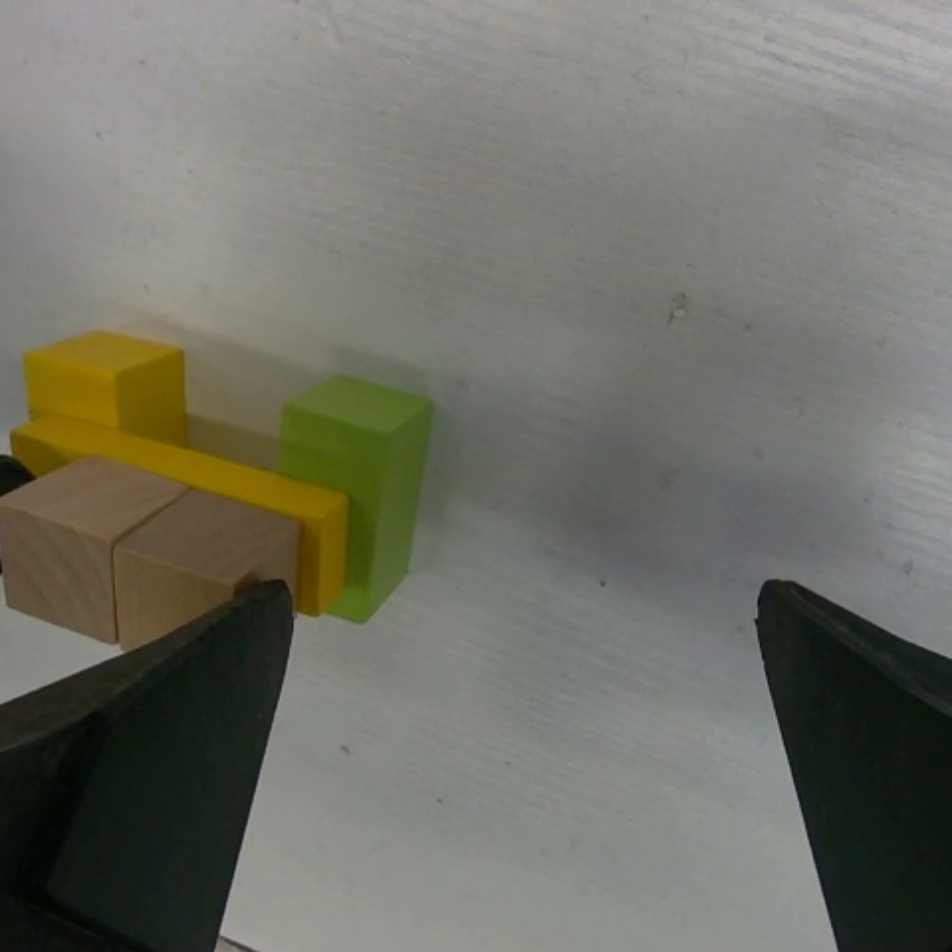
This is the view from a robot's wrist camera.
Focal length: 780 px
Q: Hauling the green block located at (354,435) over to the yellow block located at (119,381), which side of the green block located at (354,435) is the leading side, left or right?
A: left
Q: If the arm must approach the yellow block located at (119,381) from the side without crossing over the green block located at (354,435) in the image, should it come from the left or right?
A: left
